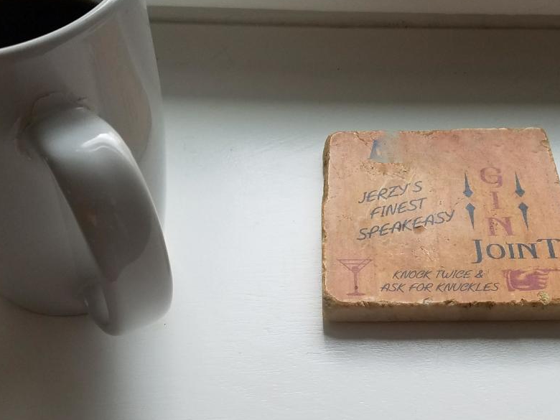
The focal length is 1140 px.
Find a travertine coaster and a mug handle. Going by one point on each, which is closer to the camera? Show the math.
Travertine coaster: at (447, 227), depth: about 45.3 cm
Mug handle: at (107, 216), depth: about 34.5 cm
Comparison: 34.5 < 45.3
Closer to the camera: mug handle
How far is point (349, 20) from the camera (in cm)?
57.2
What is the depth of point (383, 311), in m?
0.429
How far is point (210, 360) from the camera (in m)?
0.428
